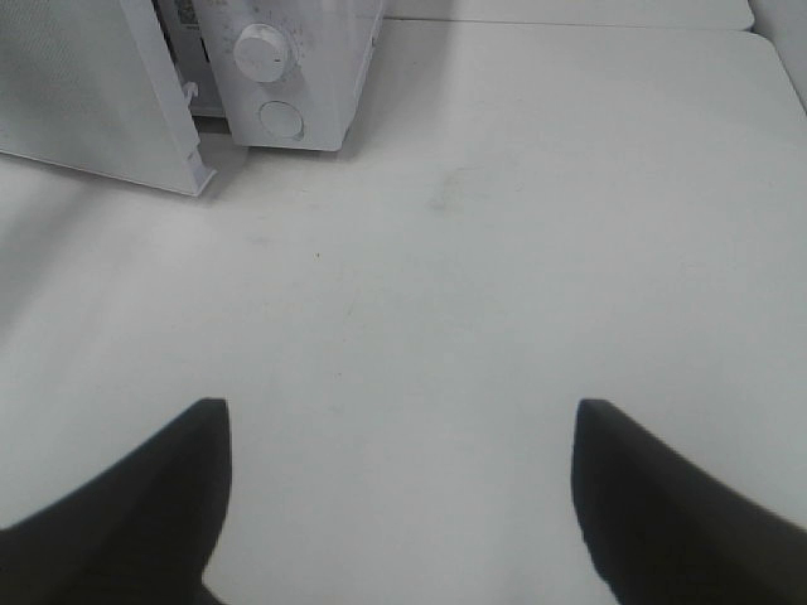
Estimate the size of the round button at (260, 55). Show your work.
Physical span ≈ 4.1 cm
Edge pixels: (243, 73), (283, 32)
Span in pixels = √((283 − 243)² + (73 − 32)²) = 57 px
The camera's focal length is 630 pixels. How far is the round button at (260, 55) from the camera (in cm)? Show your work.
Depth = focal length × physical span / span in pixels = 630 × 4.1 / 57 = 45.3 cm
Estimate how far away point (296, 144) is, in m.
0.521
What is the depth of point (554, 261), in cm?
45.7
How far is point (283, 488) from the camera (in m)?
0.355
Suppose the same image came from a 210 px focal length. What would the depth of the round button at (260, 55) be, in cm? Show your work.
Depth = focal length × physical span / span in pixels = 210 × 4.1 / 57 = 15.1 cm
